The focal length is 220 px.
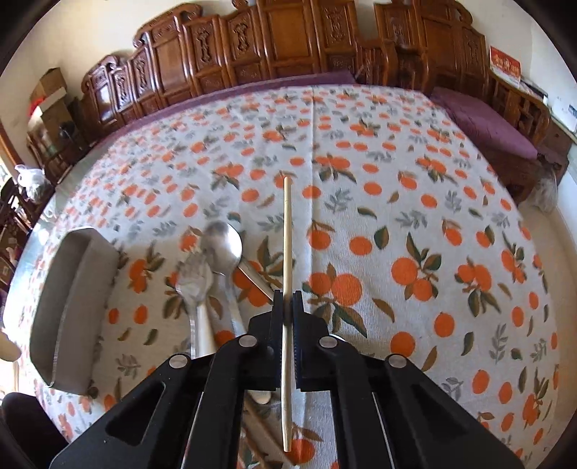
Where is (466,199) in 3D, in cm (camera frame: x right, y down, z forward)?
(22.0, -5.4, 20.3)

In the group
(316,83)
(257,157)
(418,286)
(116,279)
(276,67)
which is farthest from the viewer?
(276,67)

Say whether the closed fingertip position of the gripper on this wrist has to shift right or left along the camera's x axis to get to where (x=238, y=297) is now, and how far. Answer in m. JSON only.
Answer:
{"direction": "left", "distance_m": 0.043}

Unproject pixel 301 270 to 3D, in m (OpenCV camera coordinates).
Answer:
(0.012, 0.023, 0.189)

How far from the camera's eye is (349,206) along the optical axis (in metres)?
0.22

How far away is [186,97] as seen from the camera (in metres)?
1.02

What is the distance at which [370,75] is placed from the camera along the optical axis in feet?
2.09

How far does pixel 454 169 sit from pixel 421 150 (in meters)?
0.06

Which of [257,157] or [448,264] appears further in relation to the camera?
[257,157]

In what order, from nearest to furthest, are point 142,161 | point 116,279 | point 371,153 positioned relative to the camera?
point 116,279 → point 371,153 → point 142,161

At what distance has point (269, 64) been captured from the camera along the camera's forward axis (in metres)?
0.88

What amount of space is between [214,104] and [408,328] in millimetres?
645

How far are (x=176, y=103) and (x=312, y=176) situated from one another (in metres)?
1.33

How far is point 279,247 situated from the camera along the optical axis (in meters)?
0.20

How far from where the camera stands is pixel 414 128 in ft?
0.99

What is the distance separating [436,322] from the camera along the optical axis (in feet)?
0.47

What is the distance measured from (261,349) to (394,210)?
192 millimetres

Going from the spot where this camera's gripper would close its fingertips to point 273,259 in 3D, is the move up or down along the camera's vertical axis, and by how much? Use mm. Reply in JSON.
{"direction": "up", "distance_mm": 22}

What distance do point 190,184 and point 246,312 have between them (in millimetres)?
210

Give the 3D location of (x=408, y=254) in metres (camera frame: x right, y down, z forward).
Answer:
(0.110, 0.010, 0.180)

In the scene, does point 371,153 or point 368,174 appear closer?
point 368,174

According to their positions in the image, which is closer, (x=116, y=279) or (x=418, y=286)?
(x=418, y=286)

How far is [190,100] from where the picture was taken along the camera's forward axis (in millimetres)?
982

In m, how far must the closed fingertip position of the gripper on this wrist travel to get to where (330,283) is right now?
0.06

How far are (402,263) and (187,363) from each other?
178 mm

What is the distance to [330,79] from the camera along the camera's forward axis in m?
0.80

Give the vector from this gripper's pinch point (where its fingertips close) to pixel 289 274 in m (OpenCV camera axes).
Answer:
(0.000, -0.017, 0.008)
